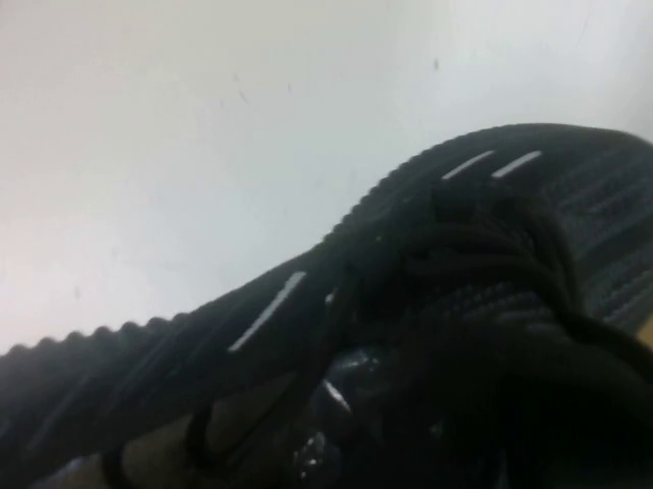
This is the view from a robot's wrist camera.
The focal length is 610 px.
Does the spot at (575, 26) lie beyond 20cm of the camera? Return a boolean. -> True
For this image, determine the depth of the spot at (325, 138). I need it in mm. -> 367mm, roughly.
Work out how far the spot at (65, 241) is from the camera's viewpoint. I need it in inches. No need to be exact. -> 13in from the camera.
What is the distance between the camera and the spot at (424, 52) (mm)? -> Maybe 390mm.
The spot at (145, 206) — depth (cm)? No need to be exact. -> Approximately 34cm.
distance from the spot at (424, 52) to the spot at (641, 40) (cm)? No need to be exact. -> Roughly 17cm.
